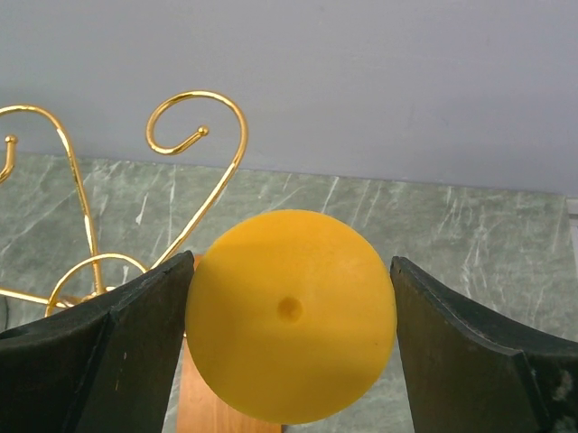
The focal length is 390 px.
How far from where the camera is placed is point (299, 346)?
0.416 ft

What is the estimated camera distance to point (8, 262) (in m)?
0.554

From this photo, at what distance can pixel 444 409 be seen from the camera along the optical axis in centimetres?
8.9

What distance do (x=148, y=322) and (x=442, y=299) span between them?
0.077 meters

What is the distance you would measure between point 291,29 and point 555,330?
0.475m

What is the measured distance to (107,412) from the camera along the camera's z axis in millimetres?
86

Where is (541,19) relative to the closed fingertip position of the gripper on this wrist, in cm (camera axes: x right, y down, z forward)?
(19.8, -17.4, 14.8)

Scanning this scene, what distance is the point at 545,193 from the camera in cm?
54.1

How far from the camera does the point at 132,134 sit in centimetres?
53.7

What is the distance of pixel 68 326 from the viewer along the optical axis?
0.081 m

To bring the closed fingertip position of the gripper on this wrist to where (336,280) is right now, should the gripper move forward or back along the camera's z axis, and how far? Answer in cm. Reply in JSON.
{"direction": "back", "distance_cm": 1.9}

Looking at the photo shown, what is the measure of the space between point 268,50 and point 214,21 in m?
0.054

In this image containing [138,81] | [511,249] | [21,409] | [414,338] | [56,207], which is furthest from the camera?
[56,207]

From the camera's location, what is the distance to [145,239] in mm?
554

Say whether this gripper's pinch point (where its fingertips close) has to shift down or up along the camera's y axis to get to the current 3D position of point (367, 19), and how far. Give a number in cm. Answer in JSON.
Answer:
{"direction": "up", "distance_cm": 18.3}

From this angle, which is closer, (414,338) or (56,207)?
(414,338)

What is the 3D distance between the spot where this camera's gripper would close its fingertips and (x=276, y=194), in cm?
41.9

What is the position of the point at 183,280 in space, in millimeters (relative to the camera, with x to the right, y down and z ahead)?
(-36, 22, 135)

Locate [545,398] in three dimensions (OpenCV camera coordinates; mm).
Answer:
(35, 25, 52)

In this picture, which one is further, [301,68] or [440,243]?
[440,243]

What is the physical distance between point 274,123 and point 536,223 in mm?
386

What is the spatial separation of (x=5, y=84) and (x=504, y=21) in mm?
536

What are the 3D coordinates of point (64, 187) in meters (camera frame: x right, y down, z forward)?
(-0.331, -0.043, 0.591)

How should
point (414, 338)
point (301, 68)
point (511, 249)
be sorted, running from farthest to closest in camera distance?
point (511, 249)
point (301, 68)
point (414, 338)

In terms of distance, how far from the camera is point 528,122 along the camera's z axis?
0.411m

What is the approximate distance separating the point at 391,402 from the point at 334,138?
1.074 feet

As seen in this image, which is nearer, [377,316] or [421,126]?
[377,316]
